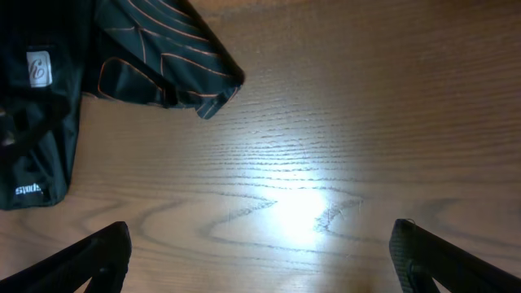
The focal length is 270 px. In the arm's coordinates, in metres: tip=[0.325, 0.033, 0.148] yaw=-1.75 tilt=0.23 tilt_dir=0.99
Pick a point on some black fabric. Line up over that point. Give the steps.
Black fabric: at (136, 51)
Where the gripper would land: (297, 126)
Offset right in the picture ≈ -0.156 m
Offset up in the picture ≈ 0.065 m
Picture right, in the arm's axes = (cos(yaw), sin(yaw)) = (cos(-1.75), sin(-1.75)) = (-0.178, -0.984)
Picture up, in the arm's axes = (-sin(yaw), cos(yaw)) = (0.984, -0.178)
Move = offset right * picture right + offset up * picture up = -0.156 * (-0.178, -0.984) + 0.065 * (0.984, -0.178) = (0.092, 0.142) m
Target = tip + move = (0.325, 0.033) + (0.092, 0.142) = (0.417, 0.175) m
Distance to move = sqrt(0.092^2 + 0.142^2) = 0.169 m
Lined up before moving (within 0.02 m)? 0.169 >= 0.02, so no
